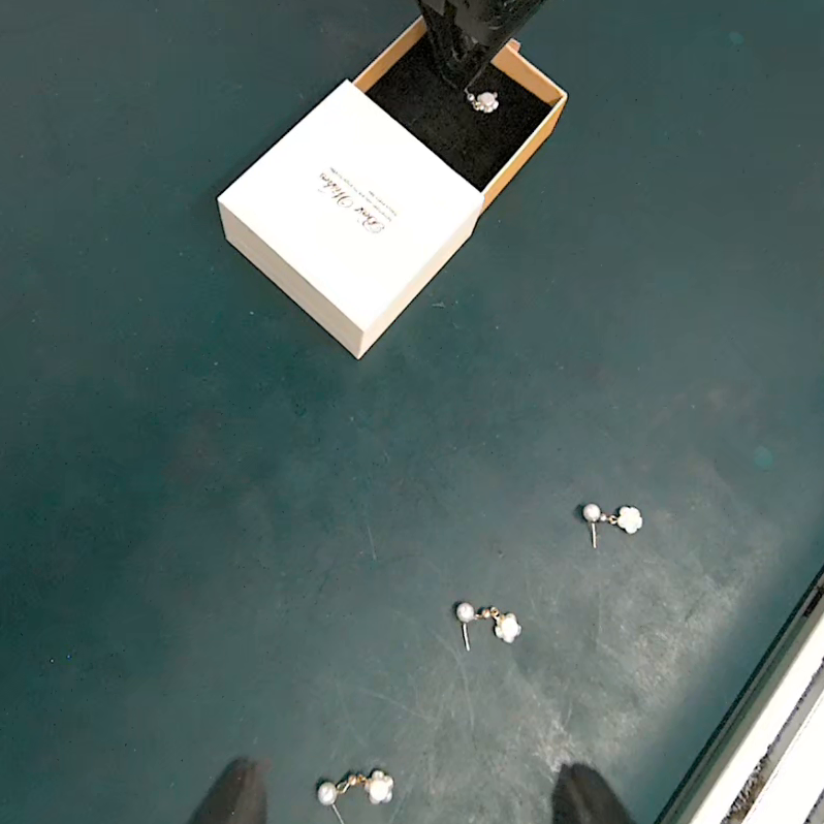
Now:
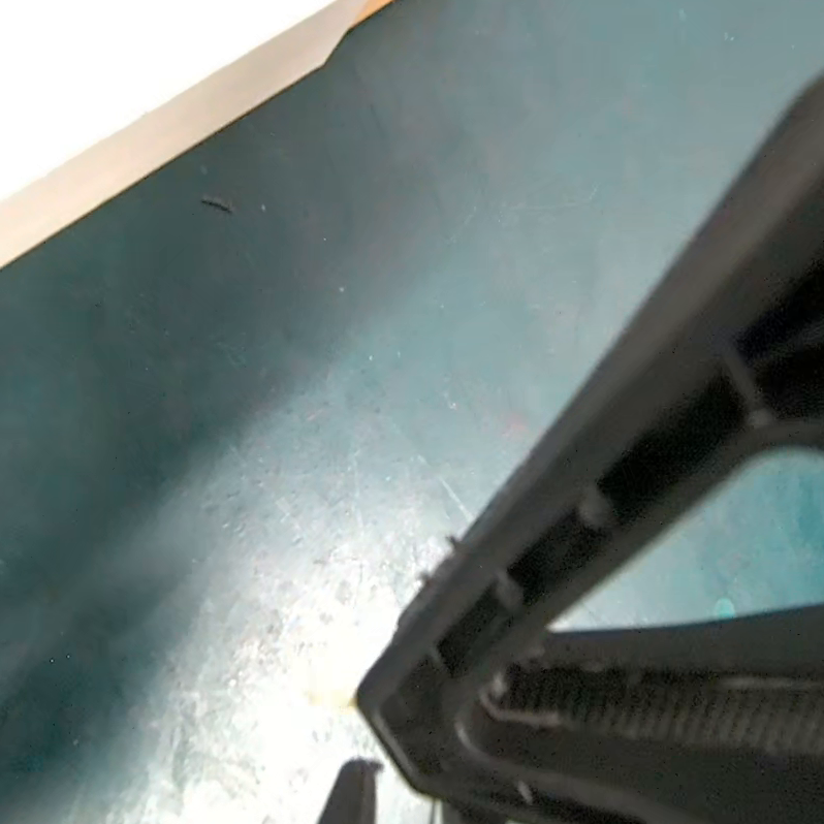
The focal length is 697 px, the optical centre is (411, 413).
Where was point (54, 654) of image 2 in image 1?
[411, 485]
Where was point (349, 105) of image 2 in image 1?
[487, 248]
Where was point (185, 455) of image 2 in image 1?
[445, 406]
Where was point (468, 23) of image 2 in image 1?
[537, 190]
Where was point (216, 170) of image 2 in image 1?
[436, 292]
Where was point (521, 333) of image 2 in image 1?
[594, 325]
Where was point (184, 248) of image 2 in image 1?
[430, 326]
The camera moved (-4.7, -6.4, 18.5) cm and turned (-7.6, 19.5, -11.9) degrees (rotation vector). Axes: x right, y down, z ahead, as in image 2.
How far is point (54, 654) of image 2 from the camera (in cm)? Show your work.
Match in image 1: (411, 485)
Lens distortion: small, but non-square pixels can throw off triangulation
Estimated depth ≈ 12.7 cm
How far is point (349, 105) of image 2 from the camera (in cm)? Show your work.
Match in image 1: (487, 248)
Lens distortion: small, but non-square pixels can throw off triangulation
Estimated depth ≈ 16.7 cm
